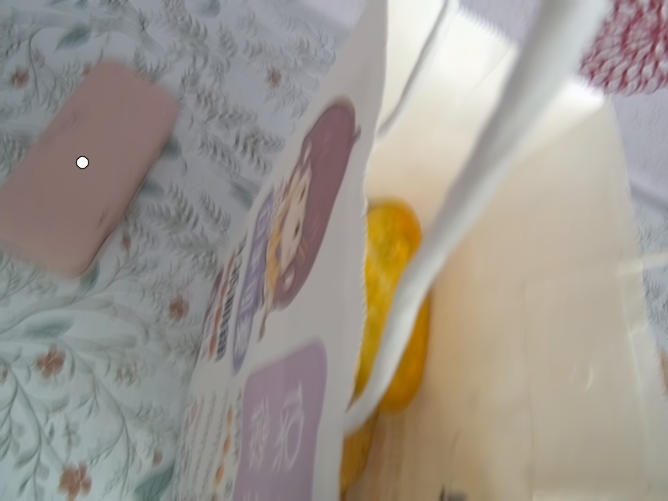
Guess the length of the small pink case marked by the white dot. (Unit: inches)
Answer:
6.5
